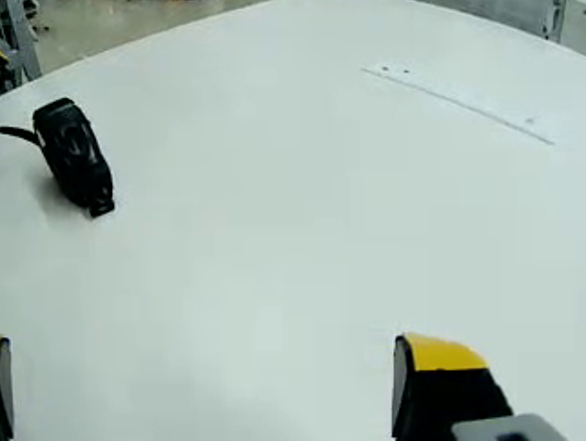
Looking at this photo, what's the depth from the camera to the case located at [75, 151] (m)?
About 0.280 m from the camera.
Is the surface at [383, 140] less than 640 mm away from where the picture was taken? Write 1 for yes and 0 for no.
1
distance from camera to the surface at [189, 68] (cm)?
Maybe 53.5 cm.
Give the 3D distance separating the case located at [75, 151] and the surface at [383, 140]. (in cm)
About 30.1 cm apart.
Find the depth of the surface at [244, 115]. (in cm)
Estimated at 42.6 cm.
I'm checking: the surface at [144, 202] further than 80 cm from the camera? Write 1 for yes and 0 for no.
0
